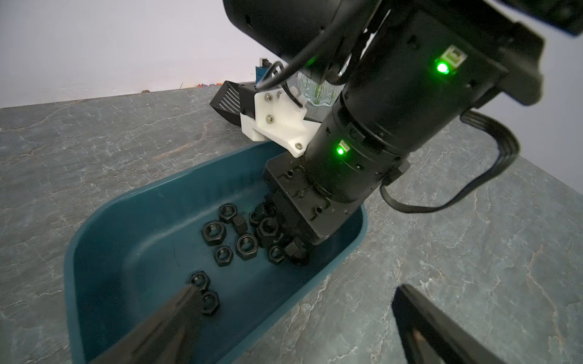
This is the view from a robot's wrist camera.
1. Tell the distance of the fingers tips to the black nut seen at <211, 304>. Report lengths in mm.
roughly 143 mm
